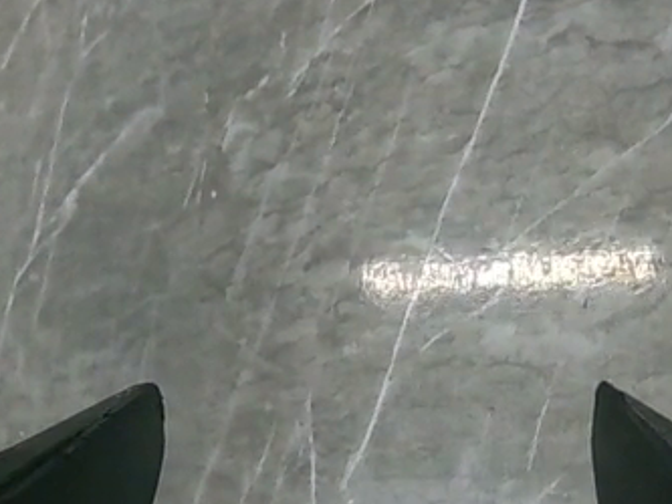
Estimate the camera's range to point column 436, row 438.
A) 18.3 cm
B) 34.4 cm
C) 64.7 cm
B

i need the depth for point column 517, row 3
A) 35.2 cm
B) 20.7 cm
A

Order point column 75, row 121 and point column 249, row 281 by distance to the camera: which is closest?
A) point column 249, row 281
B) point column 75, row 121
A

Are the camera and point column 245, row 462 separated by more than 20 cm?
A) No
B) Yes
B

